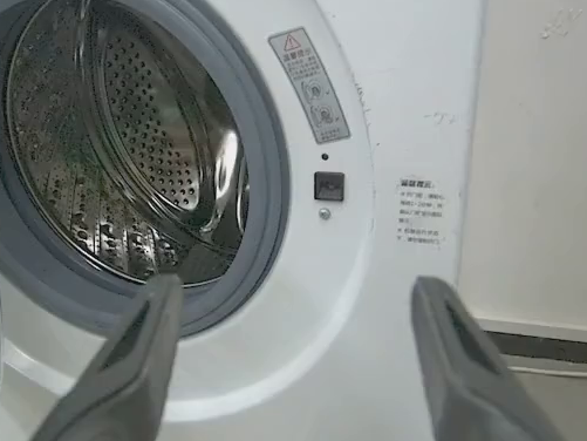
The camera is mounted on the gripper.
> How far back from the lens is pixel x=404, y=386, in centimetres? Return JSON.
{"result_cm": 45.2}
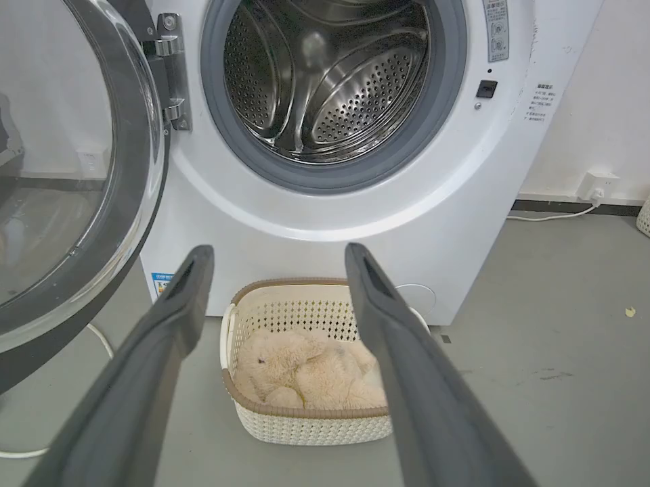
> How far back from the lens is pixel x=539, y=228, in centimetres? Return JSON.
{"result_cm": 113.7}
